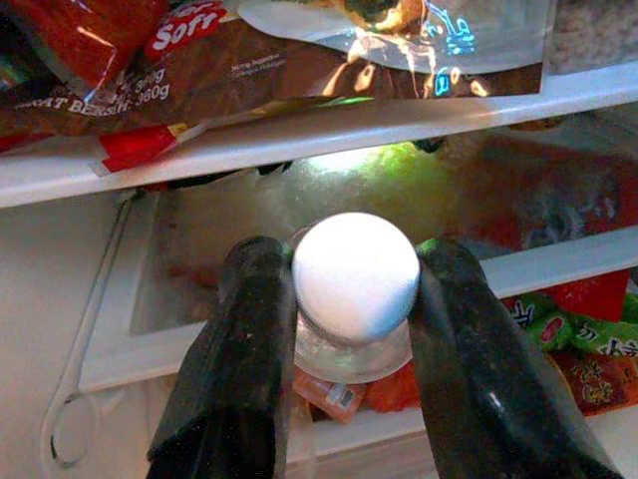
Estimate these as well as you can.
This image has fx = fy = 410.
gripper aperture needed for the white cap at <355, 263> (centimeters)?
2.7
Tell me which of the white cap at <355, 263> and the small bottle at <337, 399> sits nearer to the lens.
white cap
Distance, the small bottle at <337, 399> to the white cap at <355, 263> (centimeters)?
38.3
